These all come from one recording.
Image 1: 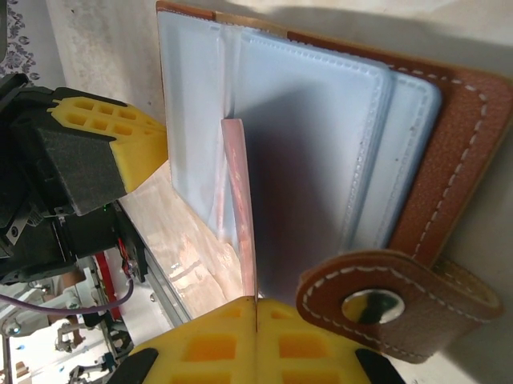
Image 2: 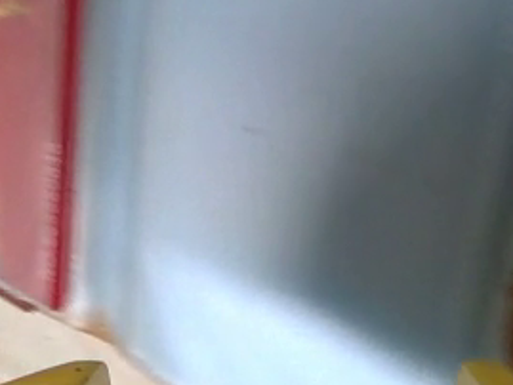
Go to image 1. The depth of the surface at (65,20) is 39.8 centimetres.
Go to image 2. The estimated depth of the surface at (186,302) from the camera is 12.0 centimetres.
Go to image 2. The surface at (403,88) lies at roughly 9.0 centimetres from the camera.
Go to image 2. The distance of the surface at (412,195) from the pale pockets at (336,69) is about 1.8 centimetres.
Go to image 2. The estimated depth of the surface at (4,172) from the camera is 13.5 centimetres.
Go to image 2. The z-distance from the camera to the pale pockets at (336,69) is 9.4 centimetres.
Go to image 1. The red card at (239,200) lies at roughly 10.1 centimetres from the camera.
